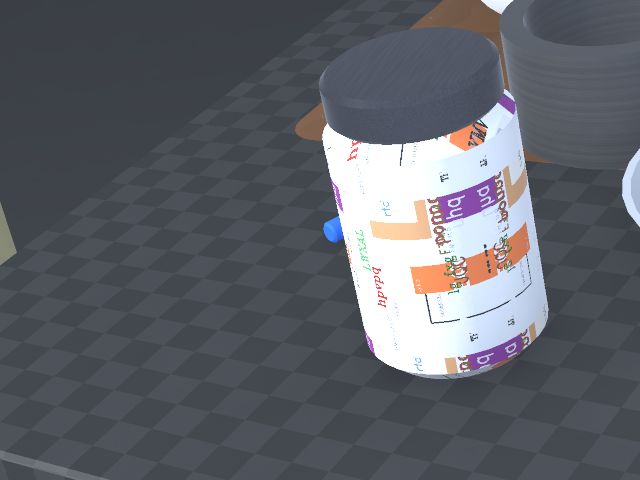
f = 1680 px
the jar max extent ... 0.113 m
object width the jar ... 0.060 m
